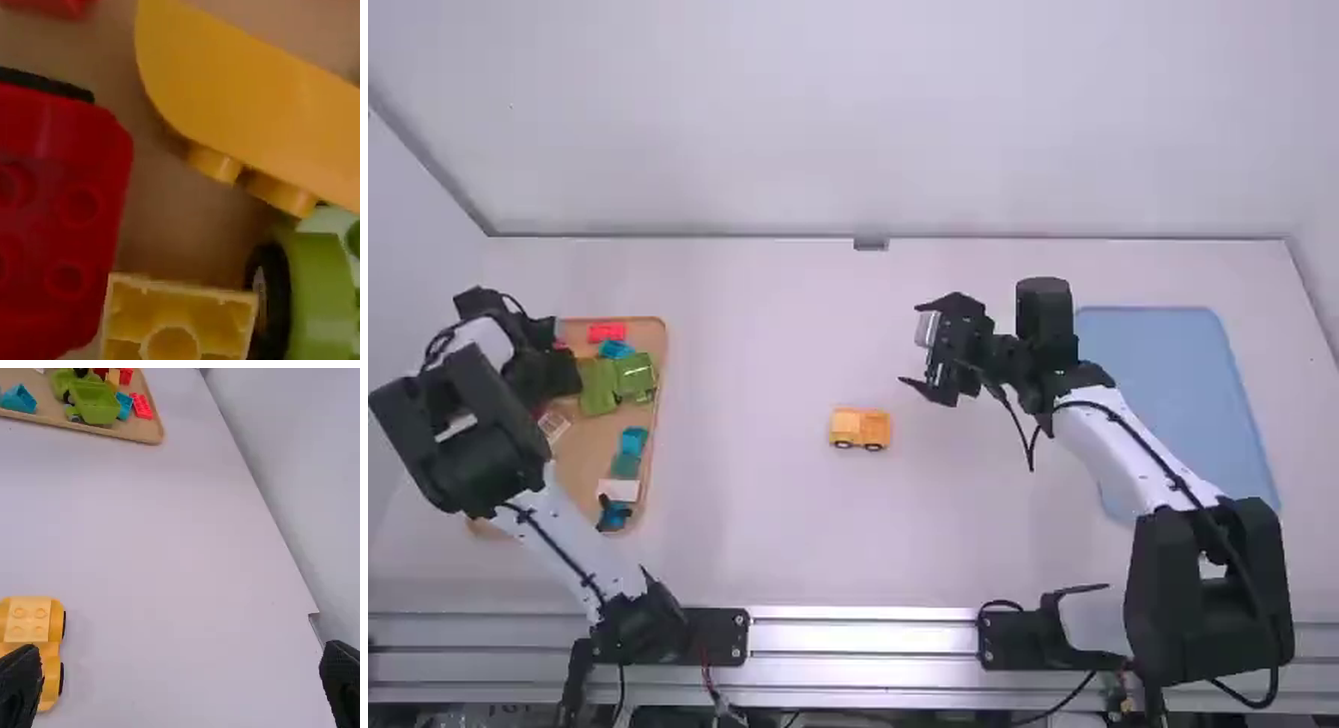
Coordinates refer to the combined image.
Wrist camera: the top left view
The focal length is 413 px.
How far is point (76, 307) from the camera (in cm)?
8.9
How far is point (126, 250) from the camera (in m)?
0.11
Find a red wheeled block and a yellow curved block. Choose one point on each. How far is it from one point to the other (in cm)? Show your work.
Red wheeled block: at (12, 147), depth ≈ 7.7 cm
Yellow curved block: at (287, 107), depth ≈ 7.2 cm
Offset across the image ≈ 5.1 cm
Depth offset = 7.7 - 7.2 = 0.5 cm
Distance = sqrt(offset across the image^2 + depth offset^2) = sqrt(5.1^2 + 0.5^2) = 5.1 cm
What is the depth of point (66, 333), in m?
0.09
